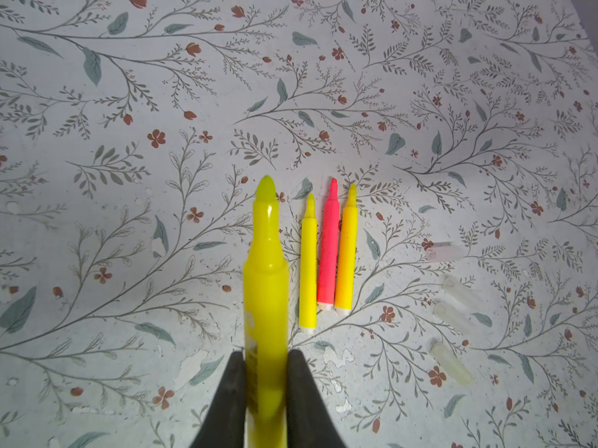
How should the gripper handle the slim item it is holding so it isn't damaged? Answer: Grip it gently around the middle of its body and avoid pressing on the narrow tip.
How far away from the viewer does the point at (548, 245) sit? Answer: 0.356 m.
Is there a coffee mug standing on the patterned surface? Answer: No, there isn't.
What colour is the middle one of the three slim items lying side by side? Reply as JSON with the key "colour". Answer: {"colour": "pink"}
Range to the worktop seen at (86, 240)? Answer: 0.189 m.
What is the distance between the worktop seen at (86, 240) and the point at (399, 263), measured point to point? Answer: 0.296 m.
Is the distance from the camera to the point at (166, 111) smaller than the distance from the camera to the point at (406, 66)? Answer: Yes.
